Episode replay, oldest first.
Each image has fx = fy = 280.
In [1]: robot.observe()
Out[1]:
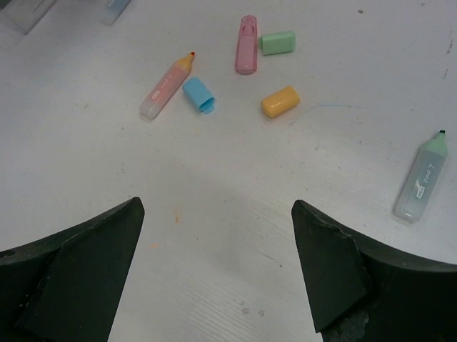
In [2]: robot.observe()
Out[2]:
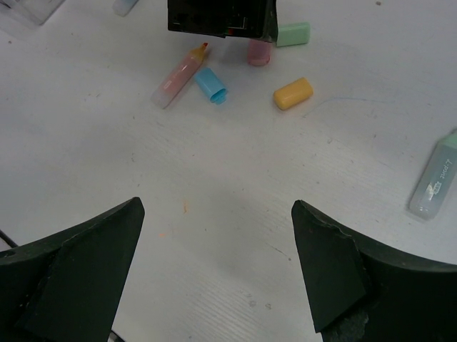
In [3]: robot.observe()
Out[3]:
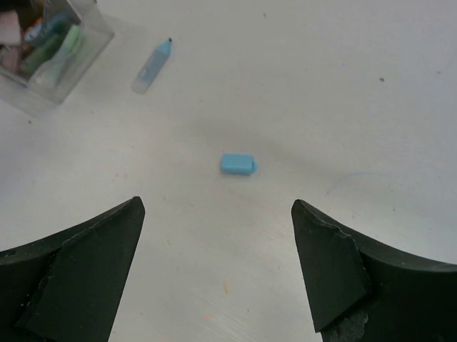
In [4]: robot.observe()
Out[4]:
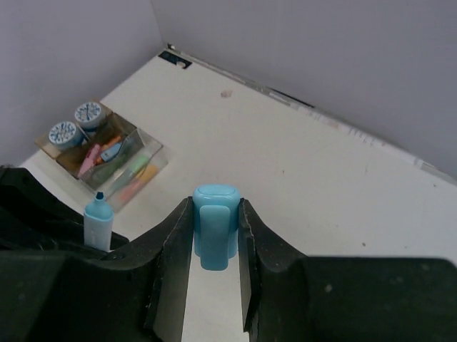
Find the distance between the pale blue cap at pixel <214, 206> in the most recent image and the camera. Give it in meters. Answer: Approximately 0.133 m.
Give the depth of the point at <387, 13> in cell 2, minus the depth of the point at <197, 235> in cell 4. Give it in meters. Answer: 0.195 m.
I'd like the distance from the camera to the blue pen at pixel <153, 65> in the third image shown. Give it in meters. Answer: Approximately 0.425 m.
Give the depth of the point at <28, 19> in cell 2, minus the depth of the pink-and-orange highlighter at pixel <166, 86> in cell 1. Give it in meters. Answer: 0.092 m.
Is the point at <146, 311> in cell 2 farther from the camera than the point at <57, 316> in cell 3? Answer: Yes.
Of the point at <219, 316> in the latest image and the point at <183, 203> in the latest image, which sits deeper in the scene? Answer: The point at <219, 316> in the latest image.
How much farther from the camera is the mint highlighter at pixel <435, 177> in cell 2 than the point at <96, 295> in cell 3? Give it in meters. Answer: 0.164 m.
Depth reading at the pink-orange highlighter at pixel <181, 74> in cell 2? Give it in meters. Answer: Approximately 0.343 m.
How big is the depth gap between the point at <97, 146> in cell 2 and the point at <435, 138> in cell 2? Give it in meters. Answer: Approximately 0.061 m.
